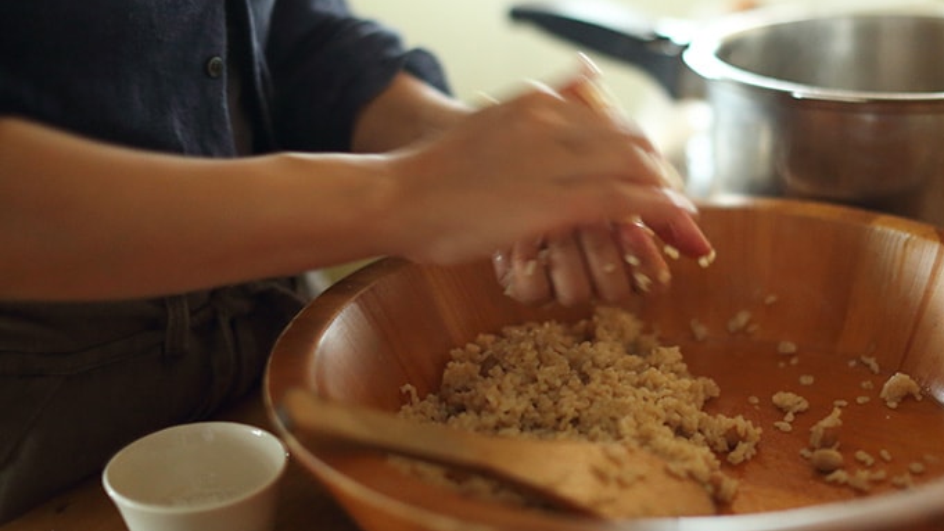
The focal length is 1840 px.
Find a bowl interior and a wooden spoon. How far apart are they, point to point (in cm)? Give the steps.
Bowl interior: at (196, 466), depth: about 92.1 cm
Wooden spoon: at (513, 459), depth: about 83.5 cm
Gap across the image: about 16.2 cm
Depth gap = 92.1 - 83.5 = 8.6 cm
Distance = sqrt(gap across the image^2 + depth gap^2) = sqrt(16.2^2 + 8.6^2) = 18.3 cm
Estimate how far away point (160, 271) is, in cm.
83.7
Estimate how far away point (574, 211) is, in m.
0.880
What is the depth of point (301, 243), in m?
0.852
